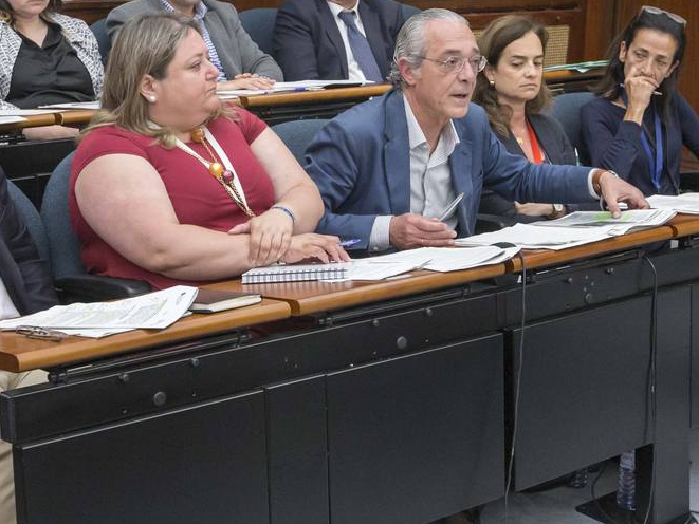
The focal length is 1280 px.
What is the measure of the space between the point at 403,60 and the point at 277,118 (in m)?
1.23

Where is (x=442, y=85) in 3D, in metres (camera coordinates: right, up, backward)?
(0.21, 0.41, -2.95)

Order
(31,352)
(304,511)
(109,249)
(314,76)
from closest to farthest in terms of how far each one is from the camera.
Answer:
(31,352)
(304,511)
(109,249)
(314,76)

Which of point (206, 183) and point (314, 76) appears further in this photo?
point (314, 76)

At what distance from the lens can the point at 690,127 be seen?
388 cm

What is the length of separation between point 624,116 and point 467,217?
856 millimetres

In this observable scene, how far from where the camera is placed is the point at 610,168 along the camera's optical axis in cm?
368

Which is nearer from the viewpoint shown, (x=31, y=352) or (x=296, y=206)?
(x=31, y=352)

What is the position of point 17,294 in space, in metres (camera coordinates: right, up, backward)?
(-0.66, -0.06, -2.51)

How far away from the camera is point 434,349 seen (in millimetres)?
2397

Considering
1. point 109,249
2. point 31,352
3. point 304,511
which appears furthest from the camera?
point 109,249

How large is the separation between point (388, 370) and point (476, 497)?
37 cm

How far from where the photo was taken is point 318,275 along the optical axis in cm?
237

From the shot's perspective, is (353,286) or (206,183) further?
(206,183)

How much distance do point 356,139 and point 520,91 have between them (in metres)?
0.66

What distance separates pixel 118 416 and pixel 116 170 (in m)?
0.73

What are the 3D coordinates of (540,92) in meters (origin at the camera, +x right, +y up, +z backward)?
(0.53, 0.47, -3.55)

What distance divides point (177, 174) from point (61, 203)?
0.83 feet

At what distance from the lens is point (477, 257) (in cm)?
247

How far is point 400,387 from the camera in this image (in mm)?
2339

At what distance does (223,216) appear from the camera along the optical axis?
2.74 m

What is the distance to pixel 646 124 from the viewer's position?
377 centimetres

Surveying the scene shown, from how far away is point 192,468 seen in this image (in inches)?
80.5
